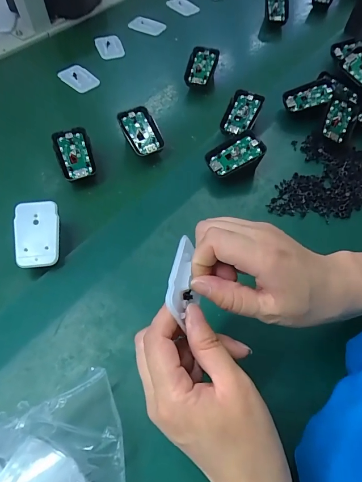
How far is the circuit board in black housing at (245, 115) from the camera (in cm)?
43.1
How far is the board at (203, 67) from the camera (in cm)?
50.1
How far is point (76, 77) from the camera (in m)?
0.517
